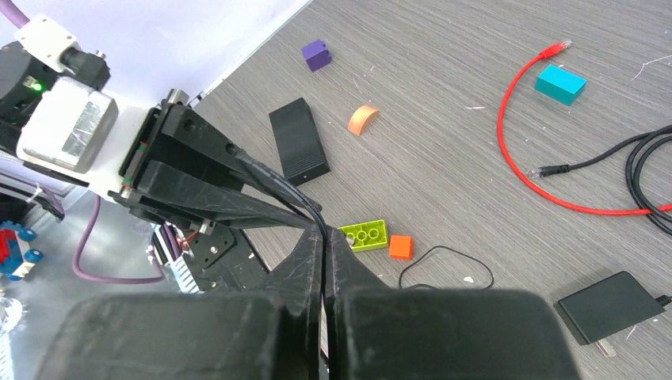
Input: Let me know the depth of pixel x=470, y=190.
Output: Approximately 440 millimetres.
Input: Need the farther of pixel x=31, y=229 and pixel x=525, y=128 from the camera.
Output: Pixel x=31, y=229.
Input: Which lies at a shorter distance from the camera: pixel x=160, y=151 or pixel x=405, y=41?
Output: Pixel x=160, y=151.
